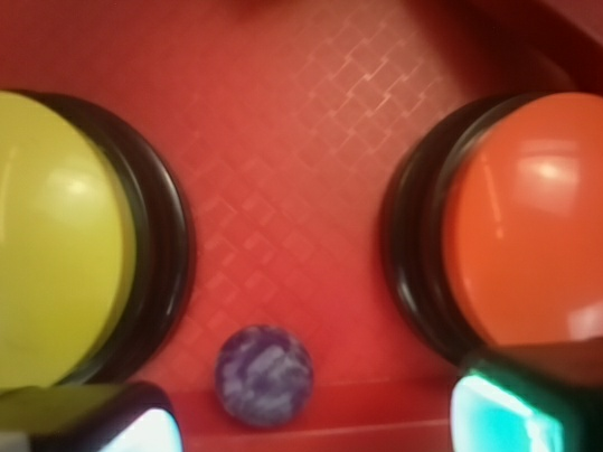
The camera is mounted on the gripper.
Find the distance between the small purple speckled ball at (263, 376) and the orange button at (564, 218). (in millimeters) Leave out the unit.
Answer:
80
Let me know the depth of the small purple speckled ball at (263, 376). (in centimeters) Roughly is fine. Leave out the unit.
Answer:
9
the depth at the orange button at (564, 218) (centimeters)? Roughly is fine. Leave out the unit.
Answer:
8
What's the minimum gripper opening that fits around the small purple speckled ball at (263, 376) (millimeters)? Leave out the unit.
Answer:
24
